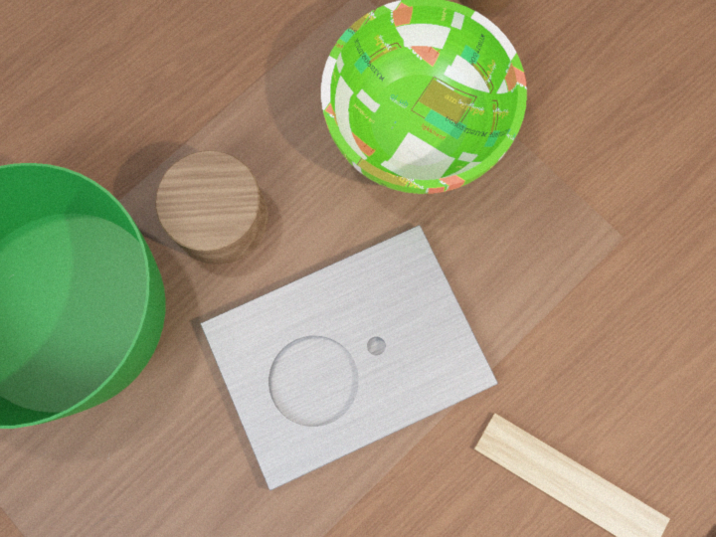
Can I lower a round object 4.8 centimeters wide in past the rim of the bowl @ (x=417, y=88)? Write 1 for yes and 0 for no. 1
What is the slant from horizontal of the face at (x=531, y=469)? 0°.
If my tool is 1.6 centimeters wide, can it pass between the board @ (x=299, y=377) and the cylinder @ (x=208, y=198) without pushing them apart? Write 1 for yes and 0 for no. 1
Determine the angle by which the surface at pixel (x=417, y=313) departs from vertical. 90°.
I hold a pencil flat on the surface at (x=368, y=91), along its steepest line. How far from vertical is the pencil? 52°.
